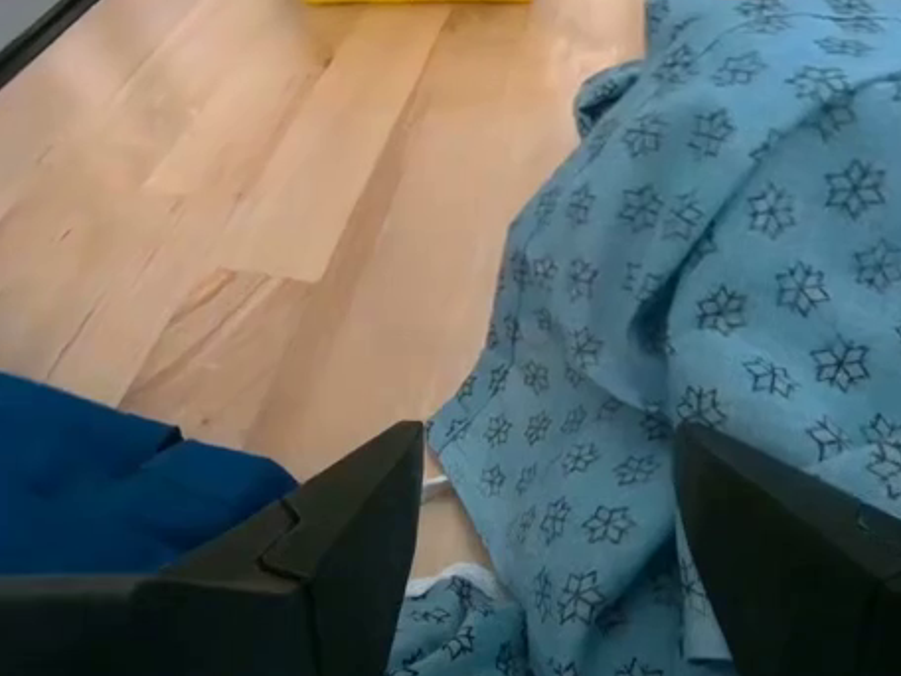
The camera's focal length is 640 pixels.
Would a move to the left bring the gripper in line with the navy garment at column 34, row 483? Yes
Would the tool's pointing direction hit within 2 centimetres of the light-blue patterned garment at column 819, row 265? No
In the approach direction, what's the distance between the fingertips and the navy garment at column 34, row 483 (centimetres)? 3.3 centimetres
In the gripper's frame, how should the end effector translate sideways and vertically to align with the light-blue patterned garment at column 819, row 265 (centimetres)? Right 4.3 centimetres, then up 3.0 centimetres
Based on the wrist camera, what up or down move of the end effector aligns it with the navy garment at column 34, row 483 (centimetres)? Down 2.8 centimetres
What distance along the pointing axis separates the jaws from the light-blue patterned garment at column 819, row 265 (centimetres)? 1.0 centimetres
